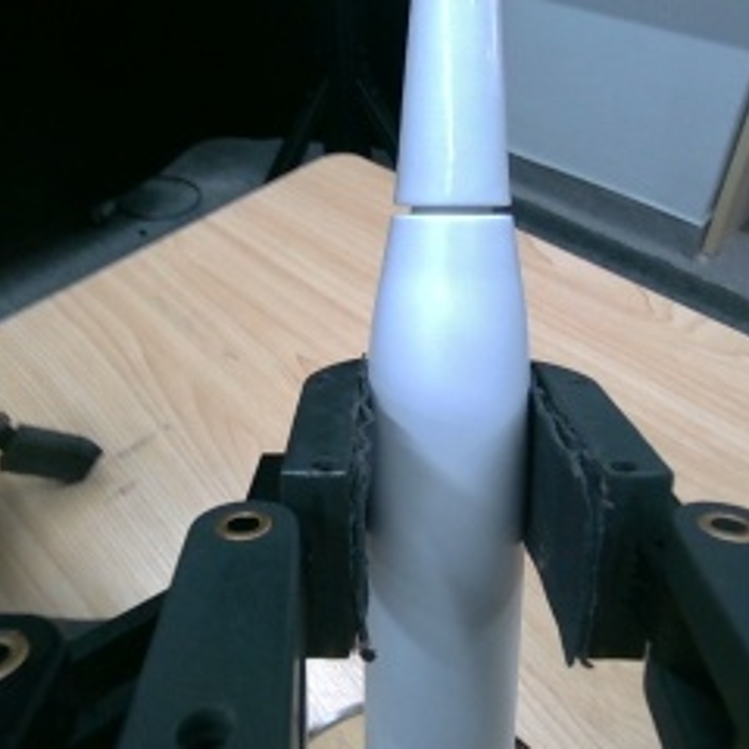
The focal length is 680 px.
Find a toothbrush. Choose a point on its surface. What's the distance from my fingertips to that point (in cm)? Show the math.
Where the fingertips would meet: pixel (439, 426), depth ≈ 11.2 cm
Toothbrush: pixel (447, 469), depth ≈ 9.2 cm
Forward = object depth − fingertip depth = 9.2 − 11.2 = -2.0 cm
Right of the fingertips ≈ 0.0 cm
Down from the fingertips ≈ 0.4 cm
Total distance = √(forward² + right² + down²) = √((-2.0)² + 0.0² + 0.4²) = 2.0 cm
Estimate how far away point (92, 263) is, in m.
1.417
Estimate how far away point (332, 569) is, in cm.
7.7
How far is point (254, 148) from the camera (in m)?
1.616
